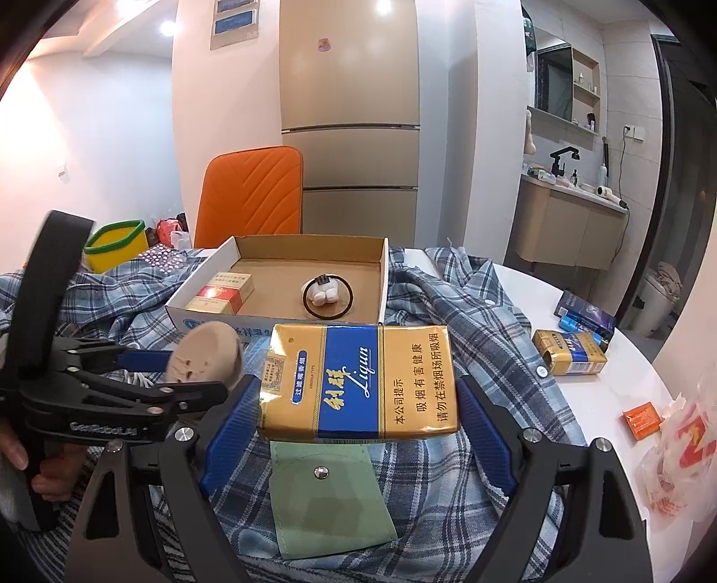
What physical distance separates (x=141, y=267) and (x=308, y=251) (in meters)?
0.30

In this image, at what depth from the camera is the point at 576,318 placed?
0.28m

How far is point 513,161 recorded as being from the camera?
36.59 inches

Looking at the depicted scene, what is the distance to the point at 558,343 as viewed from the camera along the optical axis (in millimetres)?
226

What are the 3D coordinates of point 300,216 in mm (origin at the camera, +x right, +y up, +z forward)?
(-132, 196, 601)

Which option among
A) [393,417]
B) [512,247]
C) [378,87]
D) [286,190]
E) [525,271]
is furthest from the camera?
[525,271]

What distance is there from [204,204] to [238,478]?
0.76 meters

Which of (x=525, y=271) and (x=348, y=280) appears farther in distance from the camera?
(x=525, y=271)

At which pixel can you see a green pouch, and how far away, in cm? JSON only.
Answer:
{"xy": [327, 493], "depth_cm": 14.2}

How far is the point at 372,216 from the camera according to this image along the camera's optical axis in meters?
1.06

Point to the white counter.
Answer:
(596, 395)

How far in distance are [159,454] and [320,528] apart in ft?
0.38

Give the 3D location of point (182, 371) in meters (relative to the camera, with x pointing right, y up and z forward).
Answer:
(-0.132, -0.052, 0.172)

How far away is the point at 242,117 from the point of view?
1215 mm

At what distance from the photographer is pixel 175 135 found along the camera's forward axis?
123.6 centimetres

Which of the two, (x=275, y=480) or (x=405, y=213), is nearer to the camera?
(x=275, y=480)

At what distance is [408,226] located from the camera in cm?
107.3

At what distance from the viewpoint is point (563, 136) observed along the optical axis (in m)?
1.12

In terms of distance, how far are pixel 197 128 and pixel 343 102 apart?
3.568 feet
